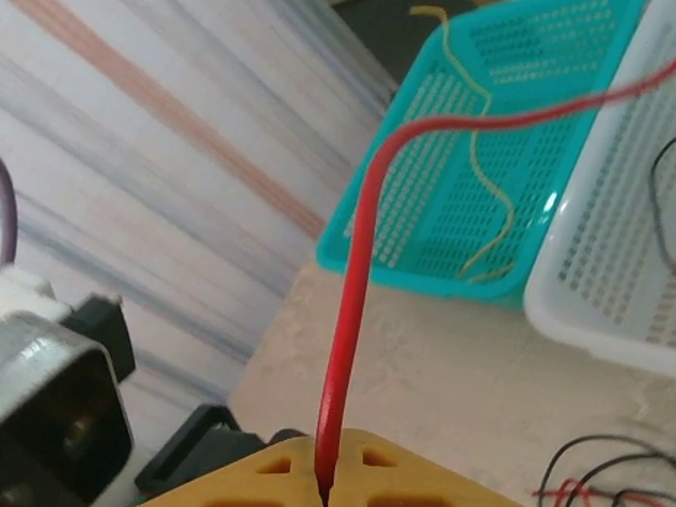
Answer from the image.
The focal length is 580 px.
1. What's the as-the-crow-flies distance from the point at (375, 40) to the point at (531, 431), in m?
About 2.747 m.
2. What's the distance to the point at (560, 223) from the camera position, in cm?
About 43.4 cm.
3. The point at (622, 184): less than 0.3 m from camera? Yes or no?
No.
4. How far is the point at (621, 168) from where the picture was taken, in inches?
About 18.1 in.
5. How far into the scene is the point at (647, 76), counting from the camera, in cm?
About 47.7 cm.
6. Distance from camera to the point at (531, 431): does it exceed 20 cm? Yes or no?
Yes.
